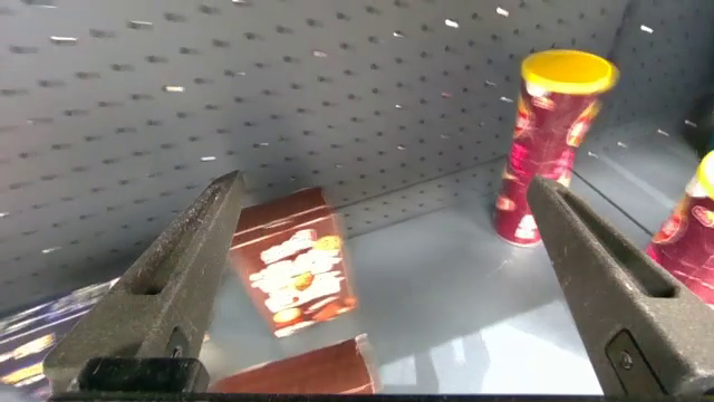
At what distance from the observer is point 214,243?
0.323ft

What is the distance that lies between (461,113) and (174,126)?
11.28 inches

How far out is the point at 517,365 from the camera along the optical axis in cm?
33.9

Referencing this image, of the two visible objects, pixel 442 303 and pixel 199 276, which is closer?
pixel 199 276

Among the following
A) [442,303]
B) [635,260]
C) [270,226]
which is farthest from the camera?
[442,303]

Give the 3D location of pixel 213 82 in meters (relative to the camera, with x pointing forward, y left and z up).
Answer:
(0.302, 0.117, 0.101)

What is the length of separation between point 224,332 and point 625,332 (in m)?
0.387

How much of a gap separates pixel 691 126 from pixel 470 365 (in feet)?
1.688

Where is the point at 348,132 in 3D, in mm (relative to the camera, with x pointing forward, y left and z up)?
(376, 8, 74)

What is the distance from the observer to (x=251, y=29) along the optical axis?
285 millimetres

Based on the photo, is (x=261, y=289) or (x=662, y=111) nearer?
(x=261, y=289)

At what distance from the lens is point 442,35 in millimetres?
336

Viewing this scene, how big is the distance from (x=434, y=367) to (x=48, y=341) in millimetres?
332

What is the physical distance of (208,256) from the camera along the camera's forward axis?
0.094 m

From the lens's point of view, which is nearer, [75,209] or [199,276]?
[199,276]

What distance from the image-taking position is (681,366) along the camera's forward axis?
2.51 inches

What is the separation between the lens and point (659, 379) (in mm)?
68

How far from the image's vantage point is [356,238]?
0.475 metres

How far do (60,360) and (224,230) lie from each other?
0.050 meters

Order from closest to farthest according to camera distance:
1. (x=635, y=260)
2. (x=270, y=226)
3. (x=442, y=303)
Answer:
(x=635, y=260), (x=270, y=226), (x=442, y=303)

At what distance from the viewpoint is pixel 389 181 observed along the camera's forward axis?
1.432ft

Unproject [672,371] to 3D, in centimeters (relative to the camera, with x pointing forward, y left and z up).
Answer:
(6.5, -5.6, -2.9)

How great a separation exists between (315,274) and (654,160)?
1.683 feet
